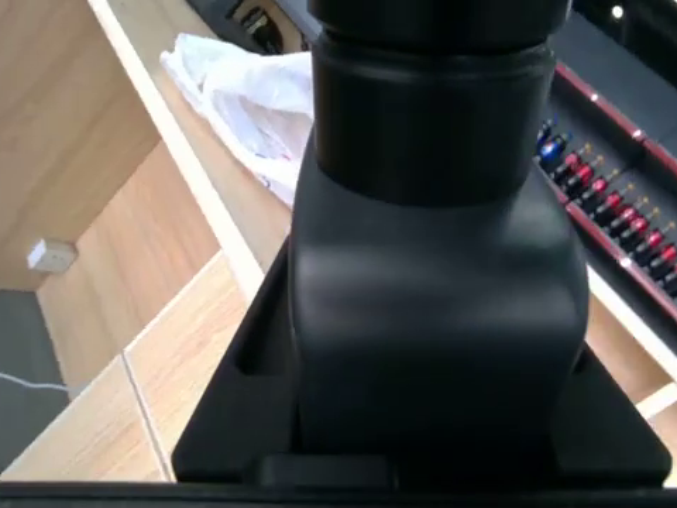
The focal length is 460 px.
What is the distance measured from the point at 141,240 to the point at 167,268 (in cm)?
14.2

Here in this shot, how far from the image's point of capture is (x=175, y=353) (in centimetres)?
35.7

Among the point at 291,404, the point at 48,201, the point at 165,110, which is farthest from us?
the point at 48,201

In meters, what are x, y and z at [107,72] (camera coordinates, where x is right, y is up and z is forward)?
(-0.482, 0.381, 1.000)

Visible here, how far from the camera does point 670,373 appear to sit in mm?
518

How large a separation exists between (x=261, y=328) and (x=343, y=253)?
1.55 inches

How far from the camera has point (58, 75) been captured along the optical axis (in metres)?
0.96

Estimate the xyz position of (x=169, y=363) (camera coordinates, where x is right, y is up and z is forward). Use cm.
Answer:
(-12.7, -8.3, 36.0)

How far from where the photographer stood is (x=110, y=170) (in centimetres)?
117.1

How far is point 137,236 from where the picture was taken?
49.89 inches

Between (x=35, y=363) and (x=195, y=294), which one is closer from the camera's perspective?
(x=195, y=294)

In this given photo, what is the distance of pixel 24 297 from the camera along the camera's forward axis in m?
1.32

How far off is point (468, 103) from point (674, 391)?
616 millimetres

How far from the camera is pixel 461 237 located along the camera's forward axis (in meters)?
0.06

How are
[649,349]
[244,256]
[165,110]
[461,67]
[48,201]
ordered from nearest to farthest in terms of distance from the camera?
[461,67]
[244,256]
[165,110]
[649,349]
[48,201]

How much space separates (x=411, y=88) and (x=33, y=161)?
1.23 m

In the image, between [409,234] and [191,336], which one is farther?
[191,336]

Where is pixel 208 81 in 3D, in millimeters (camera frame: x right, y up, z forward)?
(-126, 168, 459)

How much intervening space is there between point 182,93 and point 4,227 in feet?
3.21

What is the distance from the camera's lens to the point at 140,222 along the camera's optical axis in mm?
1269

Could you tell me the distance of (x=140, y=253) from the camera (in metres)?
1.25

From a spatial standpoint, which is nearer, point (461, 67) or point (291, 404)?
point (461, 67)

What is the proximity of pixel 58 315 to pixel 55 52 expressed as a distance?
747 mm
